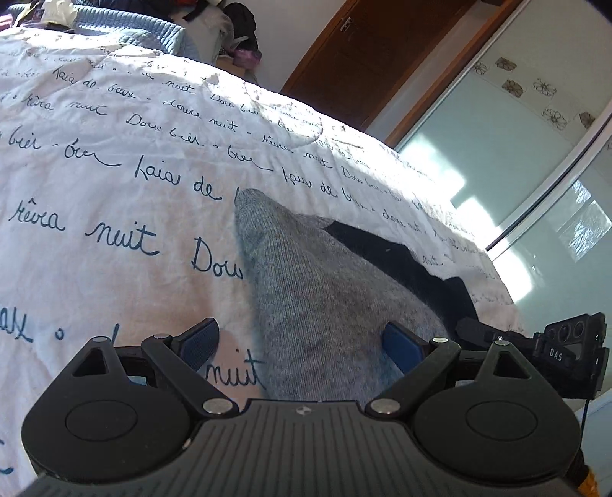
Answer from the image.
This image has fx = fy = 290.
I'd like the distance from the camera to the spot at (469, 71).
about 103.9 cm
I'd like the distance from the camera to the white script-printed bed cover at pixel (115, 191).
about 15.3 cm
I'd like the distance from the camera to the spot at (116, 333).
about 10.9 cm
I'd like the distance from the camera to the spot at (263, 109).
about 37.7 cm
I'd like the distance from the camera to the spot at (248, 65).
about 159.0 cm
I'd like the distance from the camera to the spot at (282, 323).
about 12.7 cm
